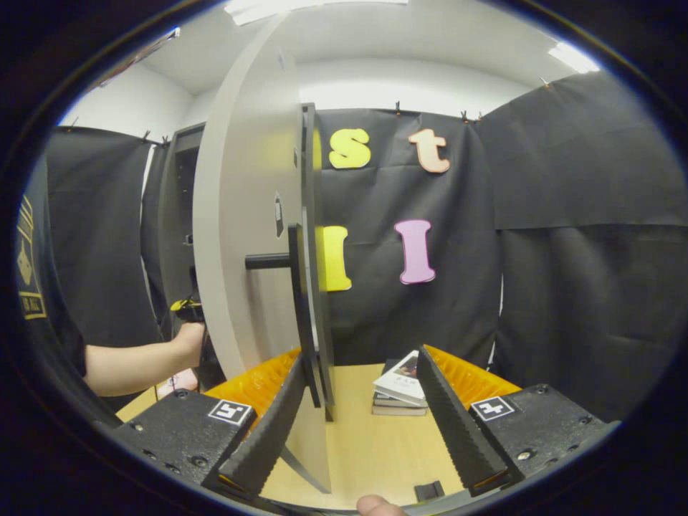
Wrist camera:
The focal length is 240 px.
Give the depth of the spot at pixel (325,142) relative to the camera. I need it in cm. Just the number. 90.3
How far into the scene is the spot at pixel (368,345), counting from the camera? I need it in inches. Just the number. 36.4
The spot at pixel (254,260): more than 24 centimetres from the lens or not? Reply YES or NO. NO
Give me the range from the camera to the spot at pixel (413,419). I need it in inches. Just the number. 18.7
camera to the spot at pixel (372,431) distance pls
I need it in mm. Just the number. 446
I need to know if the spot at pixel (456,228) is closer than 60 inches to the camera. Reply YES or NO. YES
